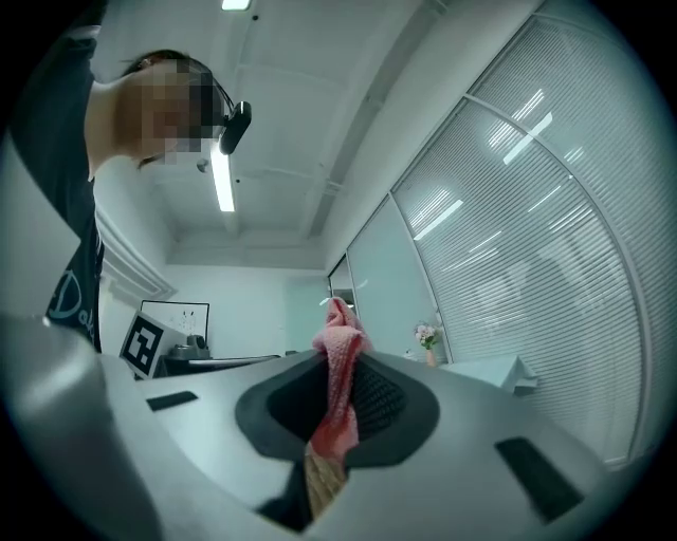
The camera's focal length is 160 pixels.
1. Distance to the surface at (250, 226) exceeds distance to the surface at (194, 308) by how much in centimeters?
That's about 128 cm.
2. The pink cloth seen at (340, 364) vs the surface at (239, 248): is the first one farther from the camera? (Y/N)
N.
3. How far off is the pink cloth seen at (340, 364) from the surface at (239, 248) in centimeters?
~339 cm
4. Is the surface at (249, 322) nearer the camera than the surface at (416, 343) is? (Y/N)
N.
5. How do the surface at (350, 281) and the surface at (428, 351) compare, which is closer to the camera?
The surface at (428, 351) is closest.
6. Find the real distance, not the image one, between the surface at (249, 322) and the surface at (194, 308). [centimeters]
I get 85 cm.
